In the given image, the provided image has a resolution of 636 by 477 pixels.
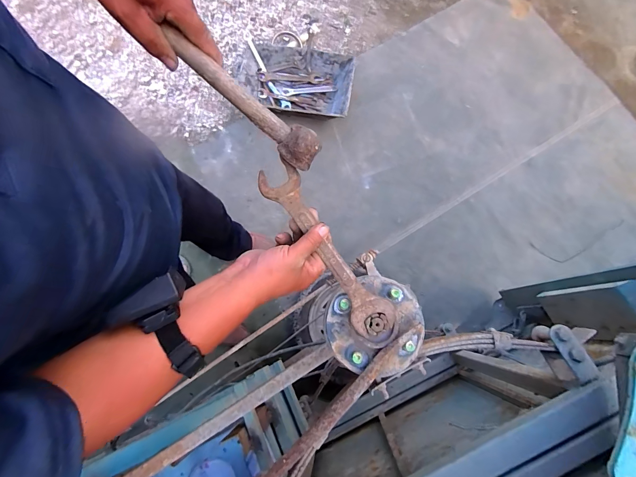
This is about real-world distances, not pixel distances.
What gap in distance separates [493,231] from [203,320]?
50.08 inches

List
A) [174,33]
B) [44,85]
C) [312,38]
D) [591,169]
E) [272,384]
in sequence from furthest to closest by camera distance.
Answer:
[312,38], [591,169], [272,384], [174,33], [44,85]

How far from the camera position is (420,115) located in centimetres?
136.6

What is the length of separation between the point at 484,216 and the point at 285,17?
1317 millimetres

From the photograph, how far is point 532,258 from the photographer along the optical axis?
4.045ft

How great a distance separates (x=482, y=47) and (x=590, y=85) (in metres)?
0.495

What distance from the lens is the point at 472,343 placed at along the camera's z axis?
0.488 m

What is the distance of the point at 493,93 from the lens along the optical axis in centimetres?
135.3

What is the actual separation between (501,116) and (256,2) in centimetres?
128.6

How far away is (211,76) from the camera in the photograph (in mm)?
325

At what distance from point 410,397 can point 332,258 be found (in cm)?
83.4

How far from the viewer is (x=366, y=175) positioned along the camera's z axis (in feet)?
4.231

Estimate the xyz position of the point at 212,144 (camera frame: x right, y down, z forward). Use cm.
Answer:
(-46.7, -41.5, 133.2)

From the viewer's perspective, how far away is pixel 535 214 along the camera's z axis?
122.0 centimetres

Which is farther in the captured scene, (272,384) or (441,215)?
(441,215)

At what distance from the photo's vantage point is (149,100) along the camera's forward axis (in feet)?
4.533

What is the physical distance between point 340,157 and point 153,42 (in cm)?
107.9

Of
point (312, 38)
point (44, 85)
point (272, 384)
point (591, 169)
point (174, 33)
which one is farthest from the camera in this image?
point (312, 38)

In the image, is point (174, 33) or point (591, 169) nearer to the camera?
point (174, 33)

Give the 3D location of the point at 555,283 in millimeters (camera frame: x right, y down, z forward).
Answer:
(685, 131, 868)

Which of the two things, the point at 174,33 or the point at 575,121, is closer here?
the point at 174,33

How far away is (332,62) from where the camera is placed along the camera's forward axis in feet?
4.344

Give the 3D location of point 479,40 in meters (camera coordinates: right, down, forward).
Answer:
(0.748, -0.918, 1.391)
